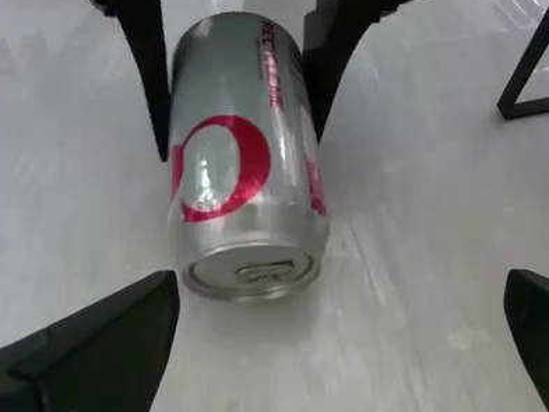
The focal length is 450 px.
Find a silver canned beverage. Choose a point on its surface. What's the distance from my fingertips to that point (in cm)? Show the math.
Where the fingertips would meet: at (343, 298), depth ~ 10.9 cm
Silver canned beverage: at (247, 212), depth ~ 14.9 cm
Forward = object depth - fingertip depth = 14.9 - 10.9 = 4.0 cm
Right of the fingertips ~ -2.8 cm
Down from the fingertips ~ -2.1 cm
Distance = sqrt(forward**2 + right**2 + down**2) = sqrt(4.0**2 + (-2.8)**2 + (-2.1)**2) = 5.3 cm
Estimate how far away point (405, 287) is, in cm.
21.3
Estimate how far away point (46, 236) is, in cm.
22.6
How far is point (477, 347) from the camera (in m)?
0.20
